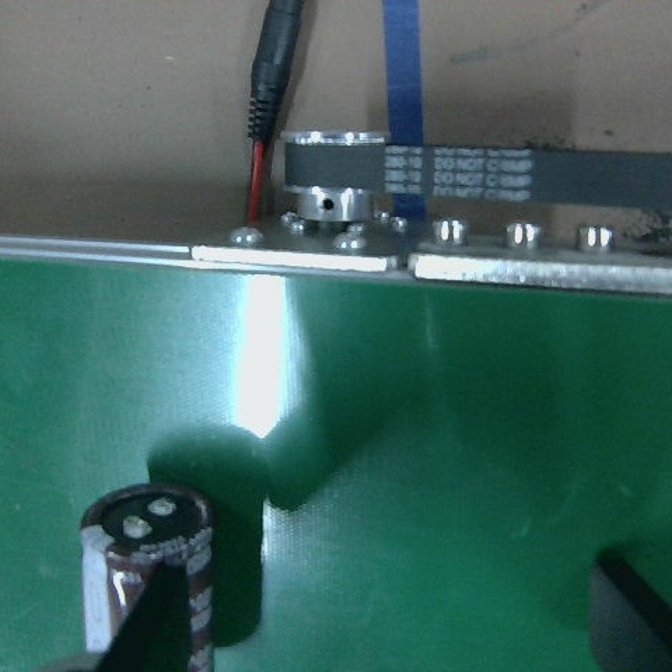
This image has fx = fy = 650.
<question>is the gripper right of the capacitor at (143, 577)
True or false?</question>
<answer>True</answer>
